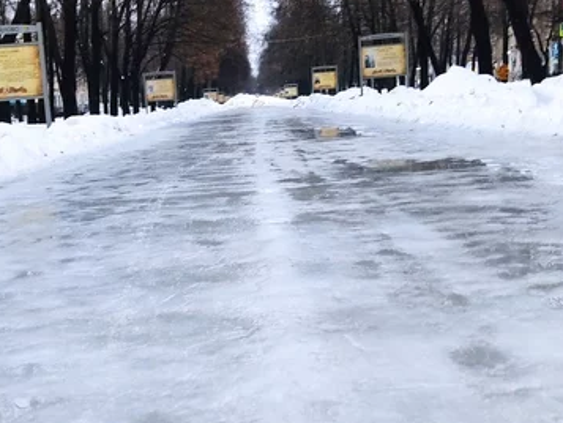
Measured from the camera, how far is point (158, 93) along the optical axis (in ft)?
190

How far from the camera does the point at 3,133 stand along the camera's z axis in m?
17.3

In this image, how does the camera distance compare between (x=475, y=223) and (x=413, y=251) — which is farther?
(x=475, y=223)

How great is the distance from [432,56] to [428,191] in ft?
101

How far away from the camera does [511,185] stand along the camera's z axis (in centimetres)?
878

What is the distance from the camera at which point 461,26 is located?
60.5 metres

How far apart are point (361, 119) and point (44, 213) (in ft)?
69.4

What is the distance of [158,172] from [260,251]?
7.09 metres

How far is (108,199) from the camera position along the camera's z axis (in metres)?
9.52

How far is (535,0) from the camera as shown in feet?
145

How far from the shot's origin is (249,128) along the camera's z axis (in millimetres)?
26347

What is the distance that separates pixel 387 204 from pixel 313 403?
4.90 metres

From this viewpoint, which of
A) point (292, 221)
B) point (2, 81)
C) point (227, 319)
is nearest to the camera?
point (227, 319)

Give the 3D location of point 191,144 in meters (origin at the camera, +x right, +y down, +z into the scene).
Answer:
(-2.01, -1.49, 19.99)

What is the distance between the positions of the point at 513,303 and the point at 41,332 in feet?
7.16

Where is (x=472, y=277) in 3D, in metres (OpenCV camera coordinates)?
(1.00, 0.35, 4.85)

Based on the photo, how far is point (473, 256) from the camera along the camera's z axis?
17.7 ft

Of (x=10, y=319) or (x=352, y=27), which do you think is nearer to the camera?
(x=10, y=319)

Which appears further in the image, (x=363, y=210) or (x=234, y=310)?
(x=363, y=210)

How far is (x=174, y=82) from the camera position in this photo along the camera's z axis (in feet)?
196

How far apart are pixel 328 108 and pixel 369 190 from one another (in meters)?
38.0

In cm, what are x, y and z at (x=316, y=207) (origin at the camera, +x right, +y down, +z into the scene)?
(29, -3, 779)

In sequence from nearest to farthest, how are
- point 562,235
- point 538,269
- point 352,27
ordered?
point 538,269
point 562,235
point 352,27
